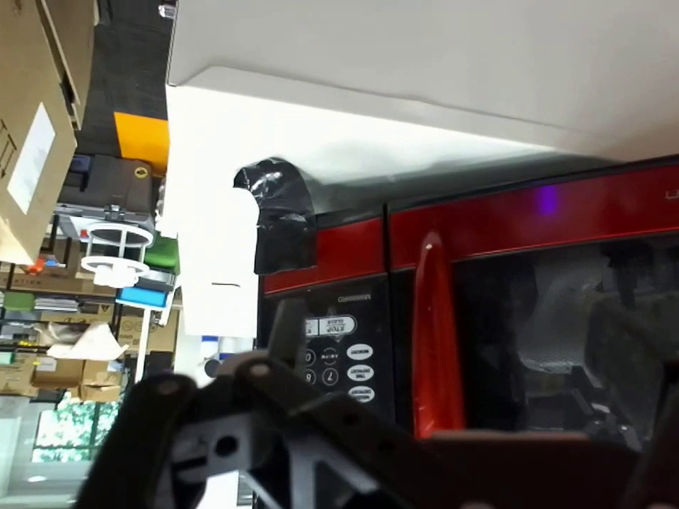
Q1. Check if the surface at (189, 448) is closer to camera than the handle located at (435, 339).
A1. yes

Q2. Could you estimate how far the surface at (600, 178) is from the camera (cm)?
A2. The surface at (600, 178) sits about 28.2 centimetres away.

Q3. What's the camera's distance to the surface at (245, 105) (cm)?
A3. The camera is 28.3 centimetres from the surface at (245, 105).

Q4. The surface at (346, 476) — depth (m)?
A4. The surface at (346, 476) sits about 0.086 metres away.

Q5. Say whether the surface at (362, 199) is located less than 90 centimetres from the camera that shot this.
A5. yes

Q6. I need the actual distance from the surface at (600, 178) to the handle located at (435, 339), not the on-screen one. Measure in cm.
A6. Around 12.7 centimetres, point to point.

